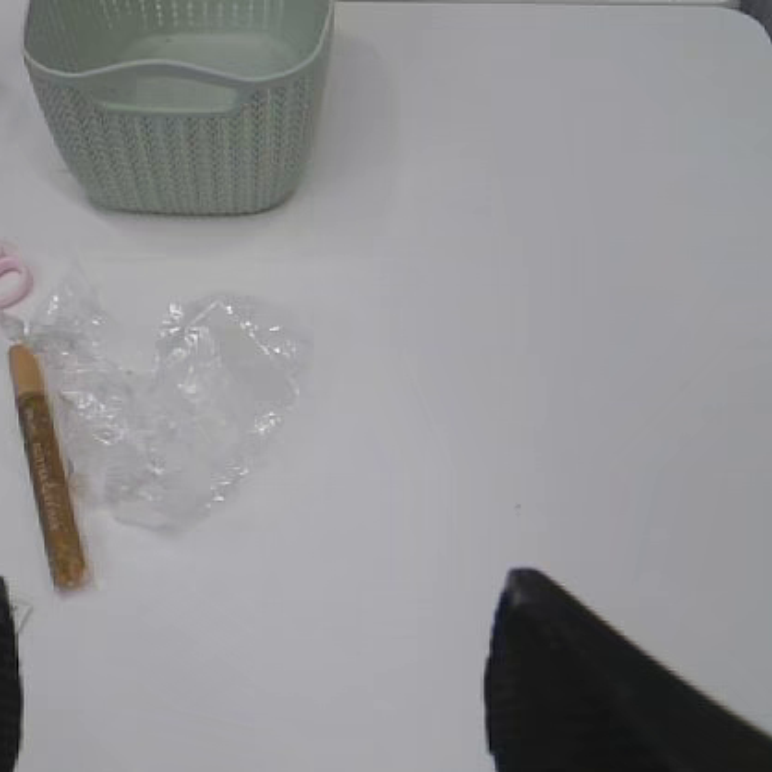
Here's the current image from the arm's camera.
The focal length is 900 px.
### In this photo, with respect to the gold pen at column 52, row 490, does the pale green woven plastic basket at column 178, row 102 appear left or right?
right

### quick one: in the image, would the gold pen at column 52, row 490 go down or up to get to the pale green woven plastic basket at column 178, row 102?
up

